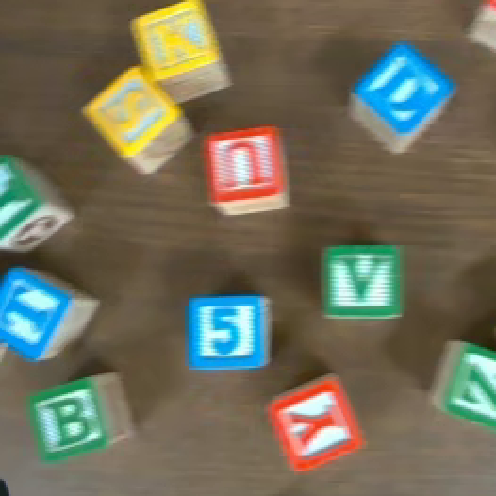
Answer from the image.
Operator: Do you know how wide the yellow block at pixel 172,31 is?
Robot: Around 3.3 centimetres across.
